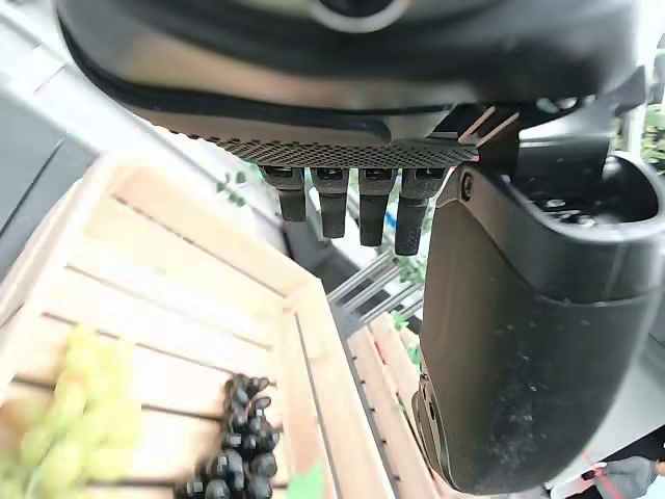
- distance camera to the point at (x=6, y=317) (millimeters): 188
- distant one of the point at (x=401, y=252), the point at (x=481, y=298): point at (x=401, y=252)
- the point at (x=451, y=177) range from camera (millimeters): 85
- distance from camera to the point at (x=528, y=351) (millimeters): 87
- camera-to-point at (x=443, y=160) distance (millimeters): 85
